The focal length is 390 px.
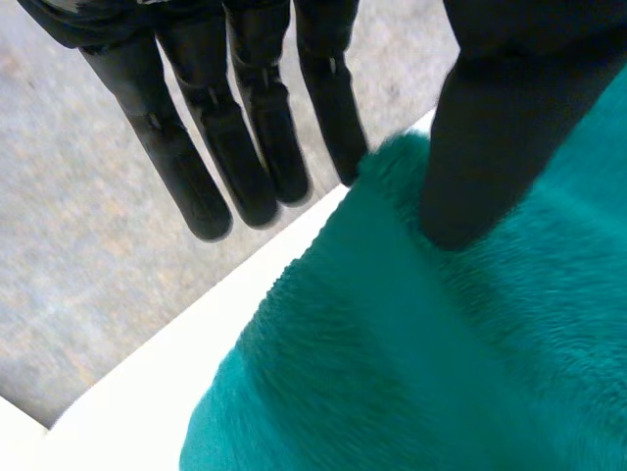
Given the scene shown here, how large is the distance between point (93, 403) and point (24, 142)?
0.372 meters

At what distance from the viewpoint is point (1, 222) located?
0.519 m

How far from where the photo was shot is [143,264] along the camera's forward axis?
1.947 ft

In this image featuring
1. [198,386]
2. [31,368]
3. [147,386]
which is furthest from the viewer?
[31,368]

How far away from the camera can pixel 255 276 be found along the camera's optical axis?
22.19 inches

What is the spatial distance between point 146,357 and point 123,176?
10.58 inches

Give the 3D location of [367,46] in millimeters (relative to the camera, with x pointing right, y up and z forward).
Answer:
(91, 329, 655)

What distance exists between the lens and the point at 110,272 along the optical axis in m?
0.579

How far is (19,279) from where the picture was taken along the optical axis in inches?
21.21

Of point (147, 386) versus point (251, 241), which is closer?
point (147, 386)

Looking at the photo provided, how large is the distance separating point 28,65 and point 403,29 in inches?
22.59

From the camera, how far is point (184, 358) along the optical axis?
18.88 inches

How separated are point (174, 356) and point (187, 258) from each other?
16.8 centimetres

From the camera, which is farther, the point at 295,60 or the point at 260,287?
the point at 295,60

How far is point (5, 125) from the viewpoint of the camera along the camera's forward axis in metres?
0.500

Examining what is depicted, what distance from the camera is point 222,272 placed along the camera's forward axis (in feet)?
2.099

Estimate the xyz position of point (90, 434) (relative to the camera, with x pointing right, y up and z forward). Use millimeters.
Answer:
(-275, -240, 468)

